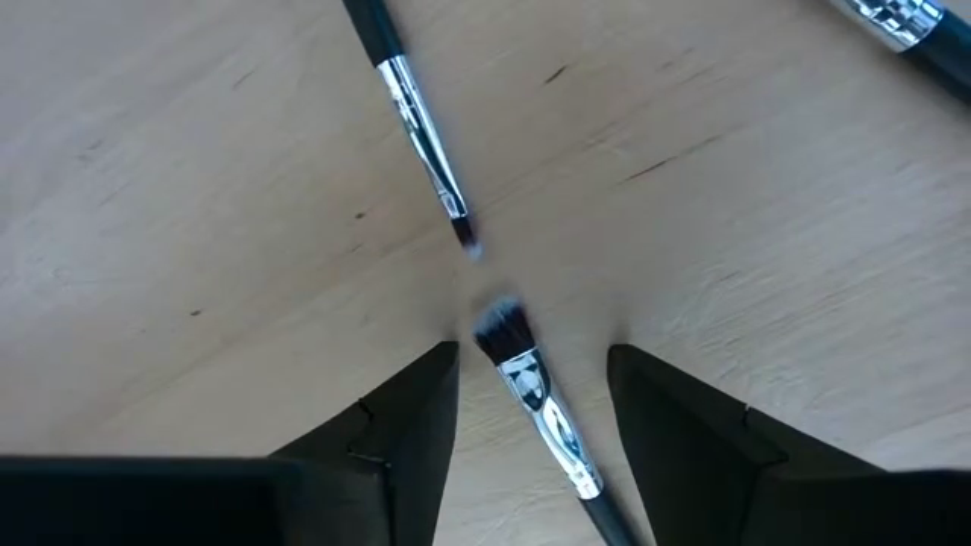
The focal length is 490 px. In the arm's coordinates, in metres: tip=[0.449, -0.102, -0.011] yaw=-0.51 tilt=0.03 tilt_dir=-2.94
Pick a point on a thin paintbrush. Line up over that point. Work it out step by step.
Thin paintbrush: pixel (504, 334)
Spot straight below the gripper: (535, 363)
Gap right in the picture ≈ -0.008 m
Gap up in the picture ≈ 0.012 m
Picture right, in the arm's axes = (cos(yaw), sin(yaw)) = (cos(-0.51), sin(-0.51)) = (0.873, -0.488)
Picture up, in the arm's axes = (-sin(yaw), cos(yaw)) = (0.488, 0.873)
Move = gap right × picture right + gap up × picture up = -0.008 × (0.873, -0.488) + 0.012 × (0.488, 0.873) = (-0.001, 0.014) m
Target = tip + move = (0.449, -0.102) + (-0.001, 0.014) = (0.448, -0.088) m
Distance to move = √((-0.001)² + 0.014²) = 0.014 m
Lined up already (within 0.02 m)? 0.014 < 0.02, so yes
